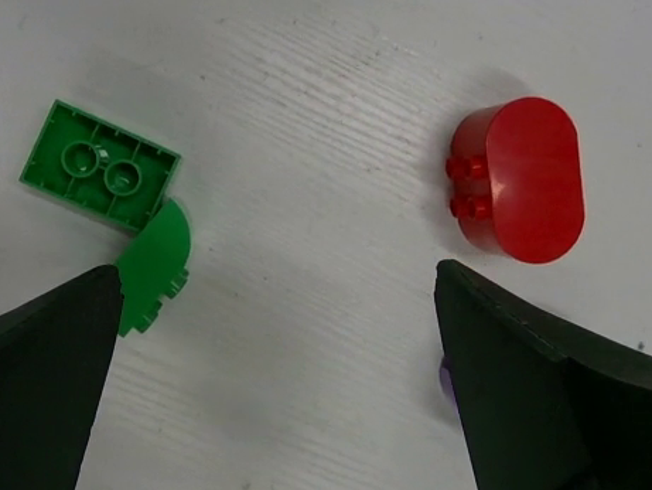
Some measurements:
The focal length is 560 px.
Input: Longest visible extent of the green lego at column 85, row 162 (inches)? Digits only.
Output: 1.8
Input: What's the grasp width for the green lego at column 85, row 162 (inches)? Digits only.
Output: 1.2
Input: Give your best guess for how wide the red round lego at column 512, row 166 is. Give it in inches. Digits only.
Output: 1.9
